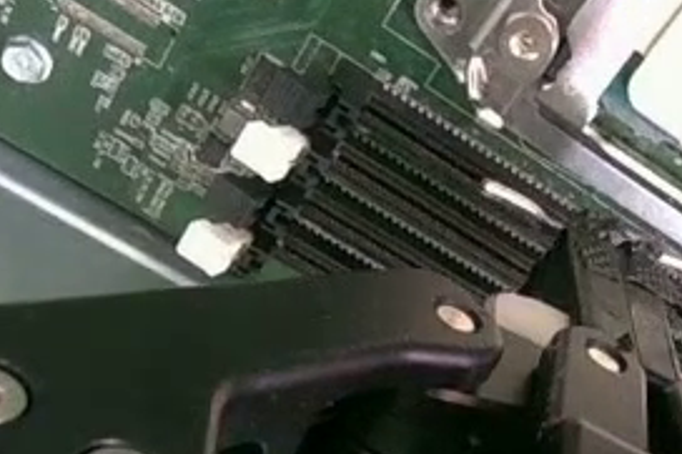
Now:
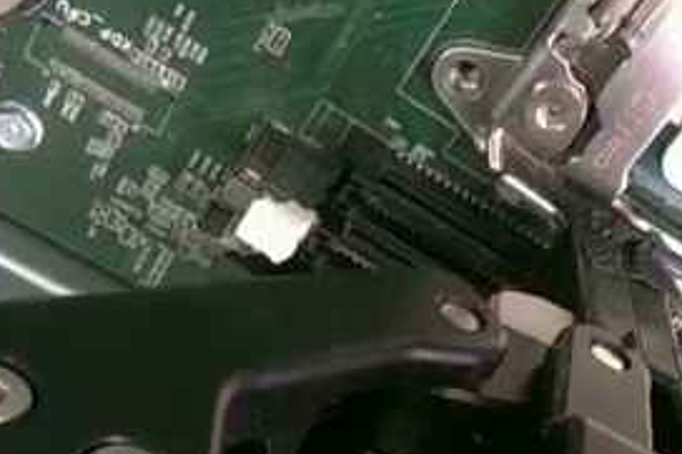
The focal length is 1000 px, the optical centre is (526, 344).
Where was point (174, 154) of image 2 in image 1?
[174, 87]
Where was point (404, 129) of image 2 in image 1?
[389, 61]
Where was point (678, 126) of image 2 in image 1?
[642, 55]
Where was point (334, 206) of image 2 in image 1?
[324, 130]
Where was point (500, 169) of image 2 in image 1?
[478, 99]
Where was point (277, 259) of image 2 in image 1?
[271, 180]
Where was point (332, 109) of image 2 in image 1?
[321, 43]
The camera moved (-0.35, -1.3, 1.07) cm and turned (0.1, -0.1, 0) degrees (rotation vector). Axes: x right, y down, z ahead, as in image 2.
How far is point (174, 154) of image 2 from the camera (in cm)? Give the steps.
Match in image 1: (174, 87)
Lens distortion: small
Corrected for the turn = (174, 87) rotated by (-0.1, 0.1, 0) degrees = (176, 89)
Disparity in y = 89 - 154 = -65 px
Pixels from centre = 89 - 344 = -255 px
Depth = (focal length * move down - pixels from centre * move ahead) / disparity = (1000 * (-1.3) - (-255) * 1.07) / (-65) = (-1300 - (-272.85)) / (-65) = -1027.15 / (-65) = 15.8 cm
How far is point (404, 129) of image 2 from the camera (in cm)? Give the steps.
Match in image 1: (389, 61)
Lens distortion: small
Corrected for the turn = (389, 61) rotated by (-0.1, 0.1, 0) degrees = (391, 63)
Disparity in y = 63 - 129 = -66 px
Pixels from centre = 63 - 344 = -281 px
Depth = (focal length * move down - pixels from centre * move ahead) / disparity = (1000 * (-1.3) - (-281) * 1.07) / (-66) = (-1300 - (-300.67)) / (-66) = -999.33 / (-66) = 15.1 cm
